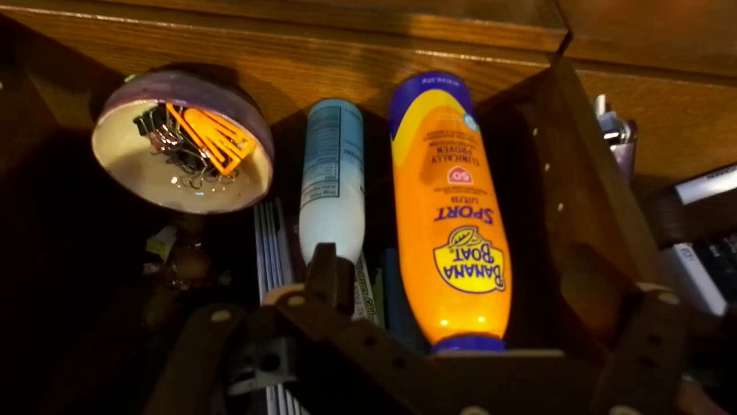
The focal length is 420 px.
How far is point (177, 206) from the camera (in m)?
0.31
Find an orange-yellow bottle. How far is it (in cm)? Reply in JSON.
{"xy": [454, 251], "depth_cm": 20.0}
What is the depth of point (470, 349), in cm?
18.3
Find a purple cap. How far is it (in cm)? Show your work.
Position in the image: (472, 343)
Edges: (434, 345), (503, 343)
Span in the image = √((503 − 434)² + (345 − 343)²) = 69 px
True span ≈ 3.0 cm
Distance = focal length × true span ÷ span in the image = 420 × 3.0 ÷ 69 = 18.3 cm
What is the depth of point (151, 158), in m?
0.29
